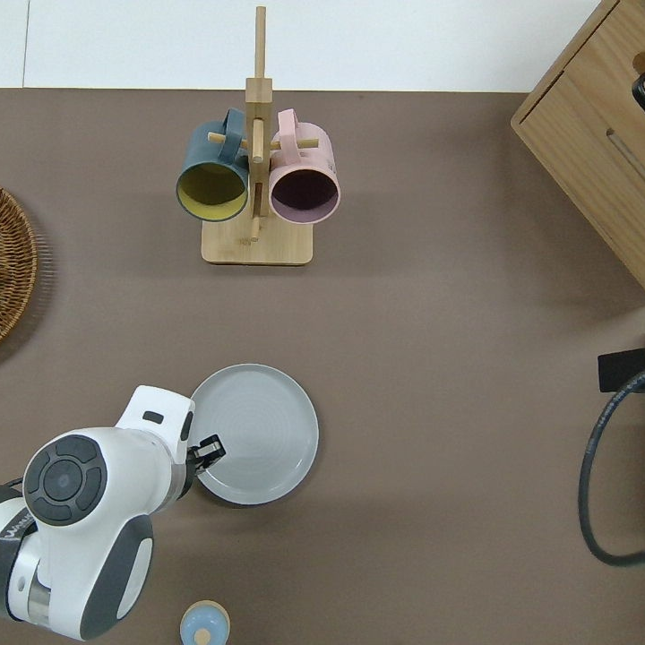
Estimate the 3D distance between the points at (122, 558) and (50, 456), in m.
0.105
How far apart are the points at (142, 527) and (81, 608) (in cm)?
7.8
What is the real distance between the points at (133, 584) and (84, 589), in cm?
5.0
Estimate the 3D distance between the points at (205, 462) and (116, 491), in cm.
28.4
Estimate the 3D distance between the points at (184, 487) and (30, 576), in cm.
19.7
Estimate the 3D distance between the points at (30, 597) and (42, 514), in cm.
8.1
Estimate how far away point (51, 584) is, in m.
0.503
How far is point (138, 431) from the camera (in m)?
0.609
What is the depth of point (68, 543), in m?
0.488
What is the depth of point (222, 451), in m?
0.743
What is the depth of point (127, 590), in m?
0.531
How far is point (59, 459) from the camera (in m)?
0.495
